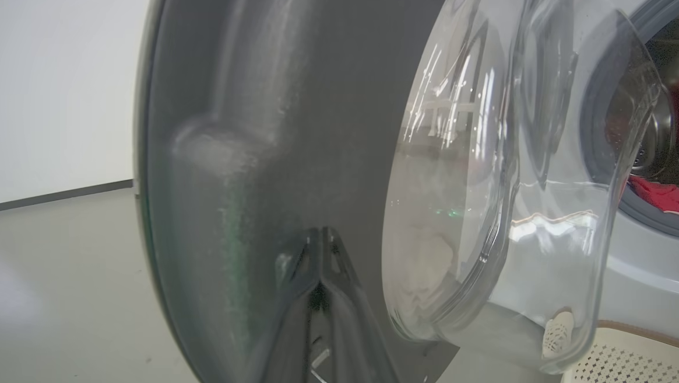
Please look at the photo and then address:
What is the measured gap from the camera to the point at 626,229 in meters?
0.397

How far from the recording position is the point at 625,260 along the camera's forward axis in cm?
41.2

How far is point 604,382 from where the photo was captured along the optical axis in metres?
0.458

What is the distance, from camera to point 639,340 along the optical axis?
415 mm

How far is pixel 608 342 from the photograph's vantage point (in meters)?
0.435
